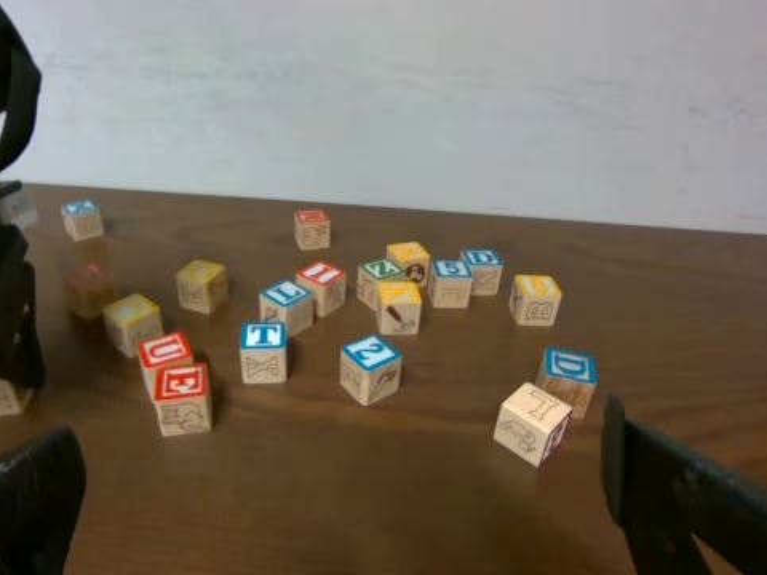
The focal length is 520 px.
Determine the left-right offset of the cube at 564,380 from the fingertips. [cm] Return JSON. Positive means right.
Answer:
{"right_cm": 14}
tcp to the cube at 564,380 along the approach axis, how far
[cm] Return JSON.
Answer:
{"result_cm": 20}
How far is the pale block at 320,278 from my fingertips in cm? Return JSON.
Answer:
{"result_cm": 32}
